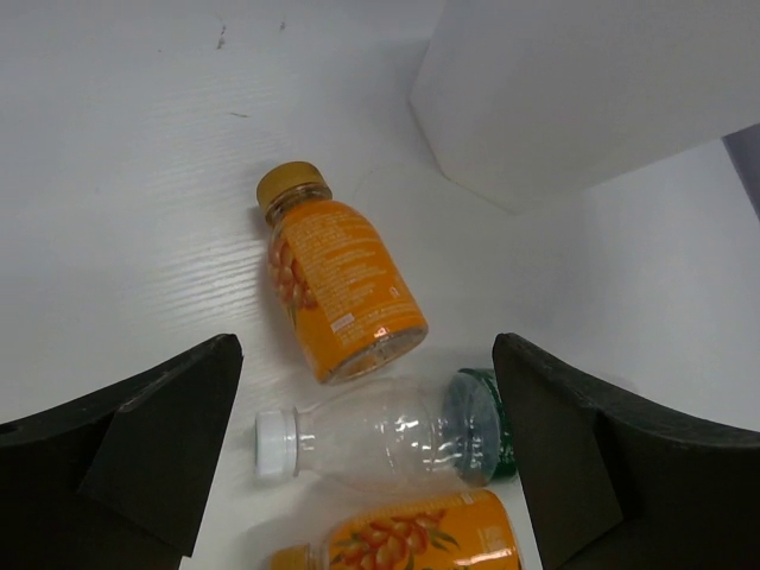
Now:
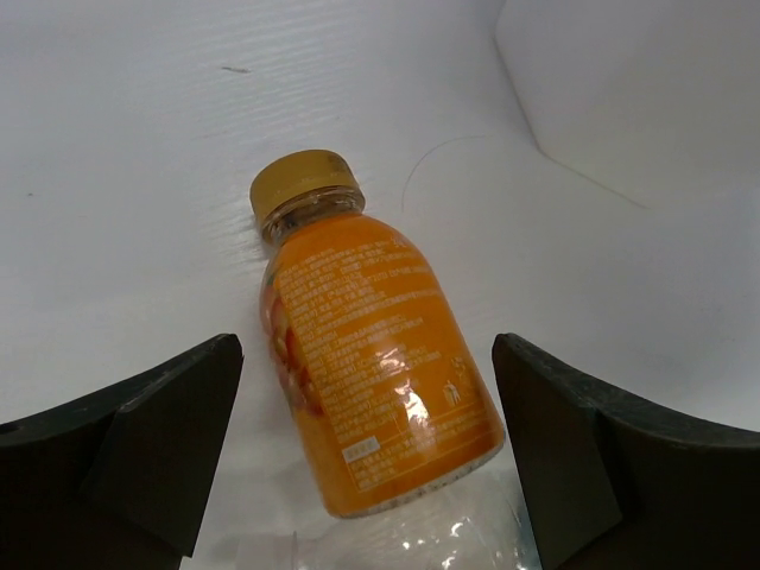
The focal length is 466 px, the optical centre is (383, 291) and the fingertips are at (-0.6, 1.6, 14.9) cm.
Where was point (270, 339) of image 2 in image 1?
[279, 270]
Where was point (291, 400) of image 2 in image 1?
[294, 308]
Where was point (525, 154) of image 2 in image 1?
[432, 177]
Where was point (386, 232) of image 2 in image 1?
[349, 207]
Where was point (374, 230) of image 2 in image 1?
[342, 205]
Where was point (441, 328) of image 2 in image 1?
[385, 259]
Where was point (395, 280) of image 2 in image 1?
[357, 230]
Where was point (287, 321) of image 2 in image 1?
[293, 254]
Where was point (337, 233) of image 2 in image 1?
[319, 207]
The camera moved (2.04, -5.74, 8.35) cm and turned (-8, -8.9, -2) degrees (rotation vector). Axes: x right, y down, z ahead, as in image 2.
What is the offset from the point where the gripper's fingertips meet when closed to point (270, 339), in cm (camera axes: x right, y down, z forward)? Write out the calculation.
In image 1: (279, 270)
Lens distortion: small
Without the rotation = (279, 270) rotated by (8, 8.9, 2) degrees = (354, 203)
Disparity in y = 203 - 339 = -136 px
Pixels from centre = 203 - 291 = -88 px
Depth = (focal length * move down - pixels from centre * move ahead) / disparity = (466 * (-5.74) - (-88) * 8.35) / (-136) = (-2674.84 - (-734.8)) / (-136) = -1940.04 / (-136) = 14.3 cm
Right of the camera = (x - centre x) * depth / focal length = (270 - 383) * 14.3 / 466 = -3.5 cm
Down from the camera = (y - centre y) * depth / focal length = (339 - 291) * 14.3 / 466 = 1.5 cm
From the fingertips = (right, down, depth) - fingertips = (-3.5, 1.5, 14.3) - (-0.6, 1.6, 14.9) = (-2.9, -0.1, -0.6) cm
Would closing now pinch that exact spot? maybe
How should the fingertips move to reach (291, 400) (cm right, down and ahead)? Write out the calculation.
In image 1: (294, 308)
Lens distortion: small
Without the rotation = (294, 308) rotated by (8, 8.9, 2) degrees = (368, 241)
Disparity in y = 241 - 400 = -159 px
Pixels from centre = 241 - 291 = -50 px
Depth = (focal length * move down - pixels from centre * move ahead) / disparity = (466 * (-5.74) - (-50) * 8.35) / (-159) = (-2674.84 - (-417.5)) / (-159) = -2257.34 / (-159) = 14.2 cm
Right of the camera = (x - centre x) * depth / focal length = (291 - 383) * 14.2 / 466 = -2.8 cm
Down from the camera = (y - centre y) * depth / focal length = (400 - 291) * 14.2 / 466 = 3.3 cm
From the fingertips = (right, down, depth) - fingertips = (-2.8, 3.3, 14.2) - (-0.6, 1.6, 14.9) = (-2.2, 1.7, -0.7) cm
Would closing now pinch that exact spot? maybe
